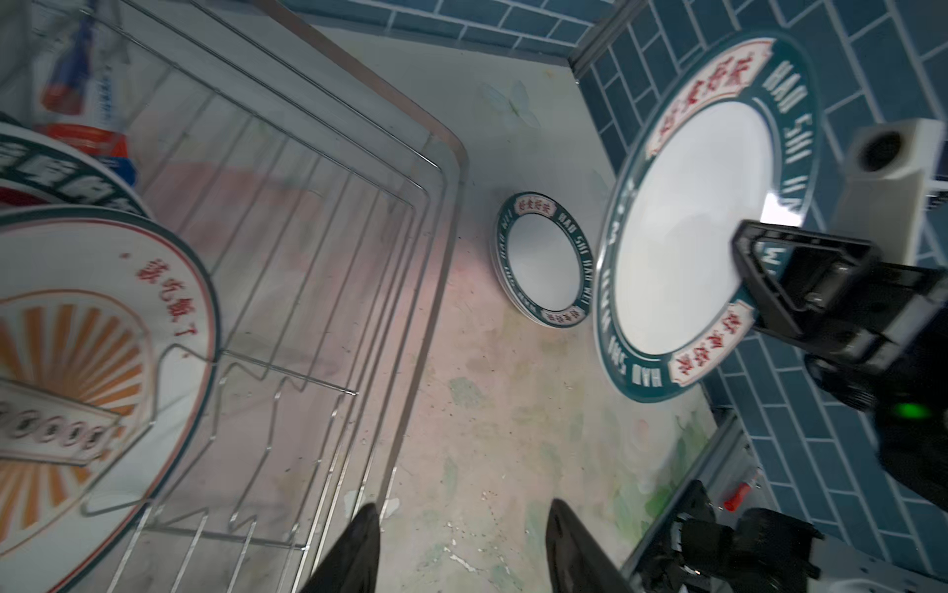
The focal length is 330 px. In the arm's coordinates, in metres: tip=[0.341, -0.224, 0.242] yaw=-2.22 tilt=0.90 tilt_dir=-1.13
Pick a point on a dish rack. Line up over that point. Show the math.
Dish rack: at (304, 176)
Spot straight below the gripper: (319, 464)
Error right in the image ≈ -0.046 m
Error up in the image ≈ 0.251 m
Image right, in the arm's axes = (cos(yaw), sin(yaw)) = (cos(-2.22), sin(-2.22)) = (-0.605, -0.797)
Image up, in the arm's axes = (-sin(yaw), cos(yaw)) = (0.797, -0.605)
Move = error right × image right + error up × image up = -0.046 × (-0.605, -0.797) + 0.251 × (0.797, -0.605) = (0.228, -0.115) m
Target = tip + move = (0.341, -0.224) + (0.228, -0.115) = (0.569, -0.339) m
Distance to move = √(0.228² + (-0.115)²) = 0.255 m
Lined up before the move (within 0.02 m)? 0.255 ≥ 0.02, so no
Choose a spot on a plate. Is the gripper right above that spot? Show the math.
Plate: at (722, 157)
Spot straight below the gripper: (319, 464)
Error right in the image ≈ 0.142 m
Error up in the image ≈ 0.153 m
Image right, in the arm's axes = (cos(yaw), sin(yaw)) = (cos(-2.22), sin(-2.22)) = (-0.605, -0.797)
Image up, in the arm's axes = (-sin(yaw), cos(yaw)) = (0.797, -0.605)
Move = error right × image right + error up × image up = 0.142 × (-0.605, -0.797) + 0.153 × (0.797, -0.605) = (0.036, -0.206) m
Target = tip + move = (0.341, -0.224) + (0.036, -0.206) = (0.377, -0.430) m
Distance to move = √(0.036² + (-0.206)²) = 0.209 m
Lined up (within 0.02 m)? 0.209 ≥ 0.02, so no
